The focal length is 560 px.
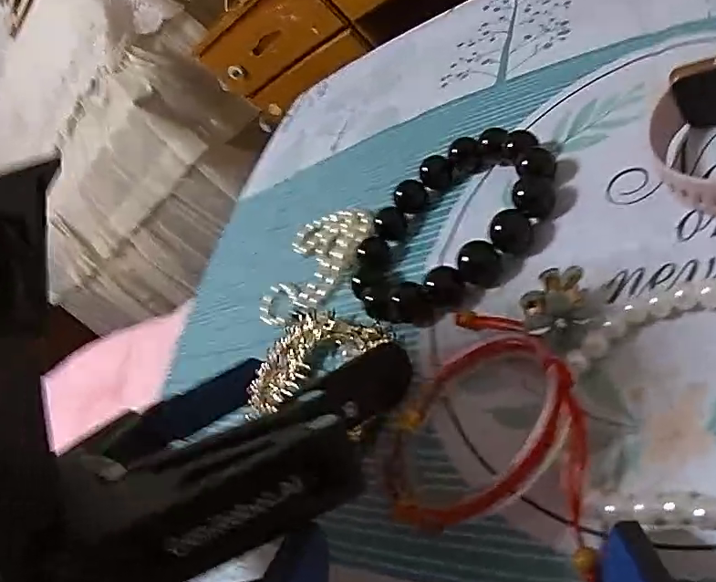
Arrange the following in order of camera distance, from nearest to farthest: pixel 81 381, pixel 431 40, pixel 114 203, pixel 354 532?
pixel 354 532 < pixel 431 40 < pixel 81 381 < pixel 114 203

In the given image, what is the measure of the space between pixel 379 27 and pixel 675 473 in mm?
1032

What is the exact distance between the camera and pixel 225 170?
4.261 ft

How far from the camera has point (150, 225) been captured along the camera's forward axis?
1.534m

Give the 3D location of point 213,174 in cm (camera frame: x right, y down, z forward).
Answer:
(-34.8, -28.2, 129.0)

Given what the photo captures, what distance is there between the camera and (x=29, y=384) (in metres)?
0.109

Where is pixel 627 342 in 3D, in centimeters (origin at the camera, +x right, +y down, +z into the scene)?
(7.3, 1.3, 13.9)

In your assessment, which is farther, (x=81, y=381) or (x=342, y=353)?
(x=81, y=381)

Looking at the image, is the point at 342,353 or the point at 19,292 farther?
the point at 342,353

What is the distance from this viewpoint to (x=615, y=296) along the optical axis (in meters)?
0.150

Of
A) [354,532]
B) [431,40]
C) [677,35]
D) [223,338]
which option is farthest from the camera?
[431,40]

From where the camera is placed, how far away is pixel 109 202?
1.480 m

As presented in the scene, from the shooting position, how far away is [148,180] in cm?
136.8

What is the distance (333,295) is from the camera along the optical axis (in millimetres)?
259

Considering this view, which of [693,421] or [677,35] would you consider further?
[677,35]

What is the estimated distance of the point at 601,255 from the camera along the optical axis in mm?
161

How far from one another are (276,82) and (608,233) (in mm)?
1108

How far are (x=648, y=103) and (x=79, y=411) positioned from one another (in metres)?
1.078

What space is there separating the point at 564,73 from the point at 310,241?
0.155 metres

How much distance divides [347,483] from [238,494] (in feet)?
0.087

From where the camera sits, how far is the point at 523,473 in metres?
0.134

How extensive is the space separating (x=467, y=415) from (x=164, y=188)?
1.365m

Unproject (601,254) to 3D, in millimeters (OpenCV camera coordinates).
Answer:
(75, -13, 162)
